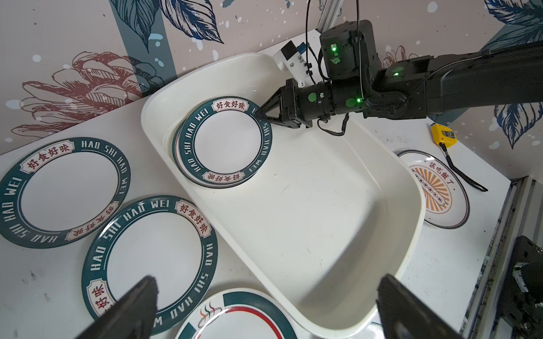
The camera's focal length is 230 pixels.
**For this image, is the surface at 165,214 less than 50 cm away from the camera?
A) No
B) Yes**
B

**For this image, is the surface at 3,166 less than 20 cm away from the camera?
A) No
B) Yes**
A

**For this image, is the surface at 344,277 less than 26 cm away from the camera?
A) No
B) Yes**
A

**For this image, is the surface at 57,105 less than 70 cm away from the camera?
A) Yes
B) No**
A

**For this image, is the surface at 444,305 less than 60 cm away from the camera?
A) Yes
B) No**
A

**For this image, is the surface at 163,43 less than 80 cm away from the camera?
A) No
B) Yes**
B

